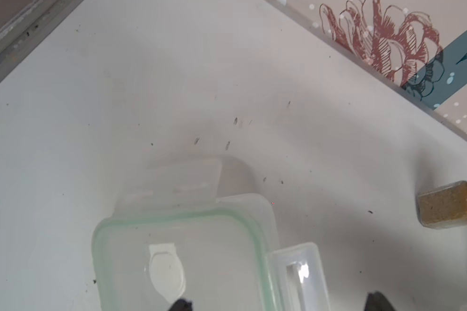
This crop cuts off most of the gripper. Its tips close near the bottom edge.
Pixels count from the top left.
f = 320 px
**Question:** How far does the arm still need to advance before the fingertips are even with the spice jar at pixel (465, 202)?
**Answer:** Approx. 28.6 cm.

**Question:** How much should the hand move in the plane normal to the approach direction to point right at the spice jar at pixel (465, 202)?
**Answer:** Right: 26.1 cm, down: 19.5 cm.

